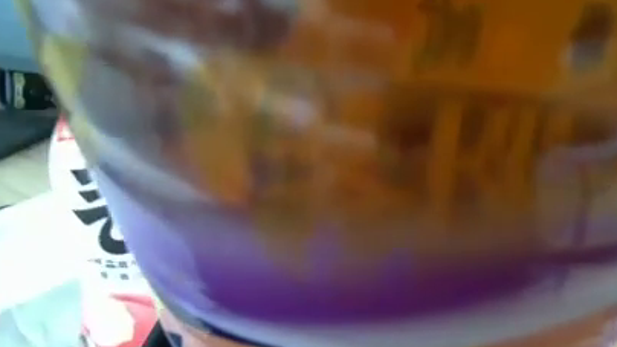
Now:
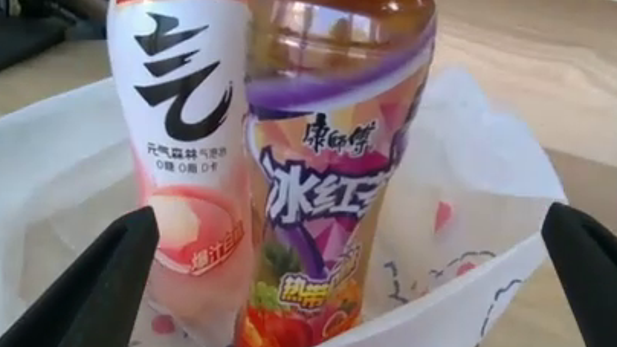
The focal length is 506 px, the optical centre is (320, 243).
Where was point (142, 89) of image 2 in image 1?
[78, 212]
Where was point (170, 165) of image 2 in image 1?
[104, 274]
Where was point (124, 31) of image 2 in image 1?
[62, 165]
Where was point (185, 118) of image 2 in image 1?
[114, 235]
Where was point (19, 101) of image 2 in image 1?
[7, 191]
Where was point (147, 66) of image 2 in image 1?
[81, 194]
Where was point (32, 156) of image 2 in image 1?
out of view
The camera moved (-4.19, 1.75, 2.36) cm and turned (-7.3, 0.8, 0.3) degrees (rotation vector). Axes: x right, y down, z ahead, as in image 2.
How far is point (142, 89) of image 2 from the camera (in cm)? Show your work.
Match in image 1: (78, 212)
Lens distortion: small
Corrected for the turn = (78, 212) rotated by (7.3, -0.8, -0.3) degrees = (65, 147)
Disparity in x = 65 − 142 = -77 px
Pixels from centre = 65 − 320 = -255 px
Depth = (focal length × move right − pixels from centre × move ahead) ÷ disparity = (506 × (-4.19) − (-255) × 2.36) ÷ (-77) = (-2120.14 − (-601.8)) ÷ (-77) = -1518.34 ÷ (-77) = 19.7 cm
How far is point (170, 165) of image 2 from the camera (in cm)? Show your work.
Match in image 1: (104, 274)
Lens distortion: small
Corrected for the turn = (104, 274) rotated by (7.3, -0.8, -0.3) degrees = (96, 211)
Disparity in x = 96 − 170 = -74 px
Pixels from centre = 96 − 320 = -224 px
Depth = (focal length × move right − pixels from centre × move ahead) ÷ disparity = (506 × (-4.19) − (-224) × 2.36) ÷ (-74) = (-2120.14 − (-528.64)) ÷ (-74) = -1591.5 ÷ (-74) = 21.5 cm
